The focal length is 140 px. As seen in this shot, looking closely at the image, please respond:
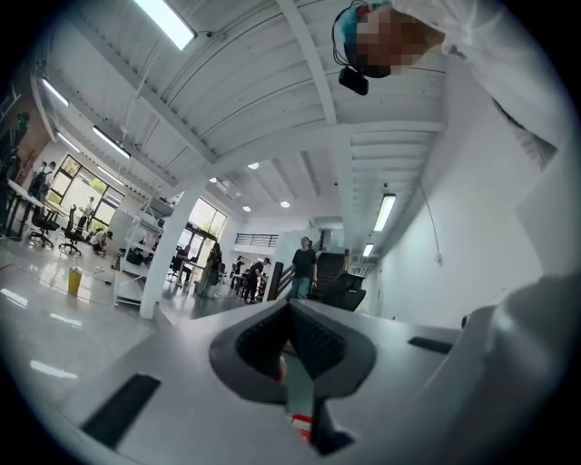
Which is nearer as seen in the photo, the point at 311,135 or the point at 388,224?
the point at 311,135

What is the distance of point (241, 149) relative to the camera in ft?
5.698

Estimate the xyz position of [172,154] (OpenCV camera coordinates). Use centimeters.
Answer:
(-229.4, -154.7, 199.9)

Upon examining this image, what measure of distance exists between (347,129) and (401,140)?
73.0 cm

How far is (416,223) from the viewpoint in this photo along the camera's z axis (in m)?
1.744

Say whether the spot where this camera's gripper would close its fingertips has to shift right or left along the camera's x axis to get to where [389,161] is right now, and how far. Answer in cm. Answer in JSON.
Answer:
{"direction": "right", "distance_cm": 132.8}

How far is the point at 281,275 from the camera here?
9.590 feet

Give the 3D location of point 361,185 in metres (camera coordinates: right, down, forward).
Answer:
(1.168, -0.769, 2.004)

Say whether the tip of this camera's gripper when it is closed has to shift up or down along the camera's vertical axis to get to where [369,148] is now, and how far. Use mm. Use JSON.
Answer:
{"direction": "up", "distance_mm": 1110}

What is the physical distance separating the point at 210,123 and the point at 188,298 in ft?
10.485

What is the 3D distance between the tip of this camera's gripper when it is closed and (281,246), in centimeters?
304.2

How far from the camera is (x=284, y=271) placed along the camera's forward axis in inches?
124.66

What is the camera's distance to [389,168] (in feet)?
5.129

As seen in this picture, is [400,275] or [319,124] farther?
[400,275]

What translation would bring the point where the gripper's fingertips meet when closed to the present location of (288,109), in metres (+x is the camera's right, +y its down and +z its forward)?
(-0.022, -1.430, 1.109)

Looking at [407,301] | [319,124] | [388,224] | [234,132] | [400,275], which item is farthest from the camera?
[388,224]

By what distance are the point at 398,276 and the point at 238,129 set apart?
3.862 m

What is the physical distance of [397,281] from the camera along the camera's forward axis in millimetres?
2427

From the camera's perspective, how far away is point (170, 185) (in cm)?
260.9

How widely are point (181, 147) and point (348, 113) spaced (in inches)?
105.97

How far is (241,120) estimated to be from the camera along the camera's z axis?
55.61 inches

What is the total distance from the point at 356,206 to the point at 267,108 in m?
2.210

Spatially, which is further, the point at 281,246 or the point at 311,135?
the point at 281,246

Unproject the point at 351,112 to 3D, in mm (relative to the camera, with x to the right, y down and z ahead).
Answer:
(644, -1253, 1072)

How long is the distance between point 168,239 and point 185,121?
1802mm

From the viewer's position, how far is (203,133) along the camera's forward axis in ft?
5.237

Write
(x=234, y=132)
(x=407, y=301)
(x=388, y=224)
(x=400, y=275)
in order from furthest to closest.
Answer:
(x=388, y=224)
(x=400, y=275)
(x=407, y=301)
(x=234, y=132)
